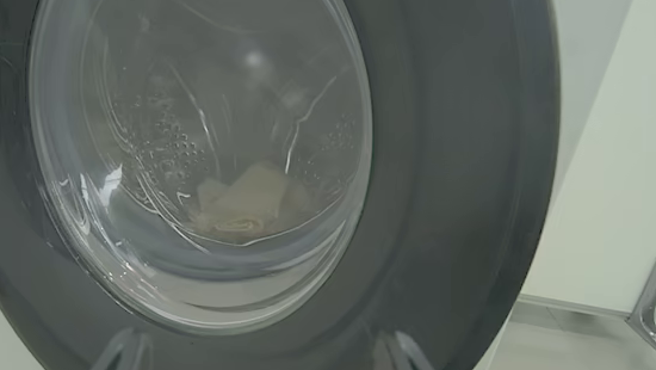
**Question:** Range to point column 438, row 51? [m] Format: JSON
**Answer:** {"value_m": 0.290}

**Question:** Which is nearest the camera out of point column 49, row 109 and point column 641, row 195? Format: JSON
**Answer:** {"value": "point column 49, row 109"}

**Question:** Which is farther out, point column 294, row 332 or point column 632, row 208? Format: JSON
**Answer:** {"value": "point column 632, row 208"}

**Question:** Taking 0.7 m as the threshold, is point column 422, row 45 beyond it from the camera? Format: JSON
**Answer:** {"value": false}

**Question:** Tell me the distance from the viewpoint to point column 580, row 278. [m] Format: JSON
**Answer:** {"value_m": 1.224}

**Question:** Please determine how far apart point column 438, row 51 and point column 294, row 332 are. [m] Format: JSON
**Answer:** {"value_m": 0.188}

